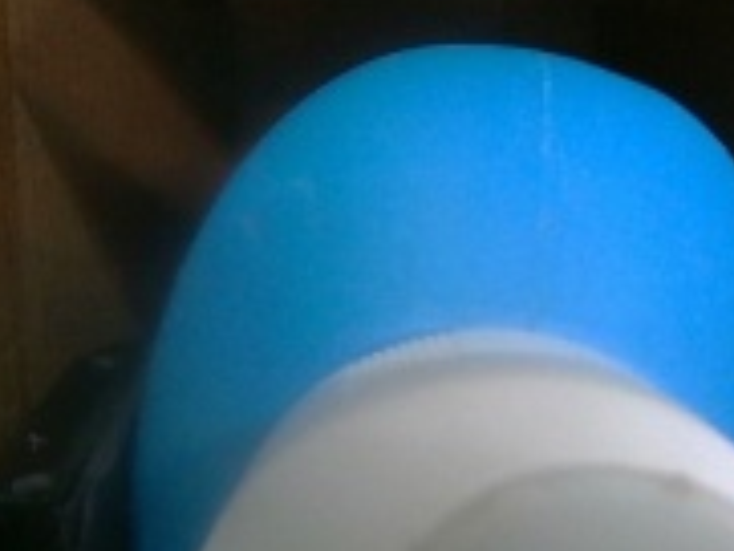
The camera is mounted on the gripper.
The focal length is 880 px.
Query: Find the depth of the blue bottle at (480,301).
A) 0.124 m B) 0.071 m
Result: B
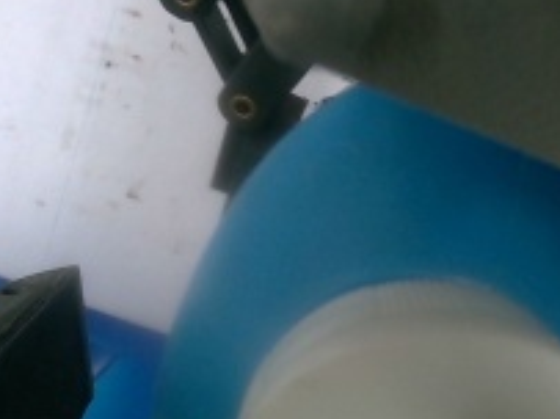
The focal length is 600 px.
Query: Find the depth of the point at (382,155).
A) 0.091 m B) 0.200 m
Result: A
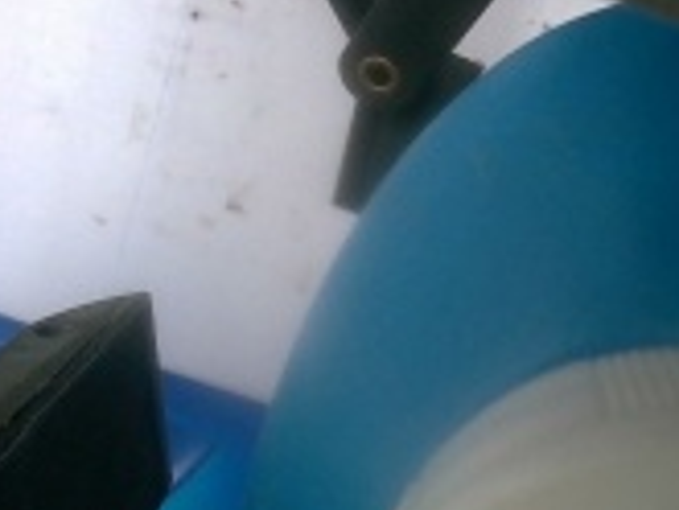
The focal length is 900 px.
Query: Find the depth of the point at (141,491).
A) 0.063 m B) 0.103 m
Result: B
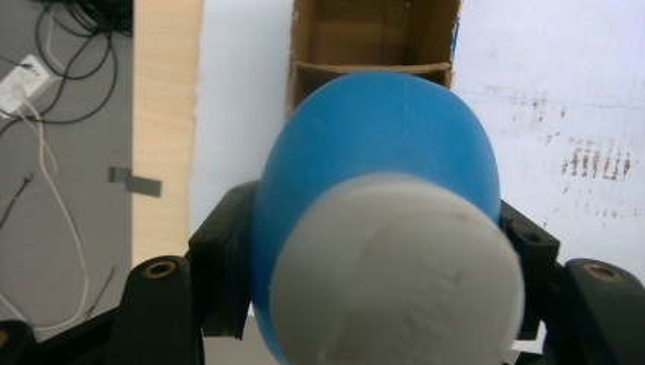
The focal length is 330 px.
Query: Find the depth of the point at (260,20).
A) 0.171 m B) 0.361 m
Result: B
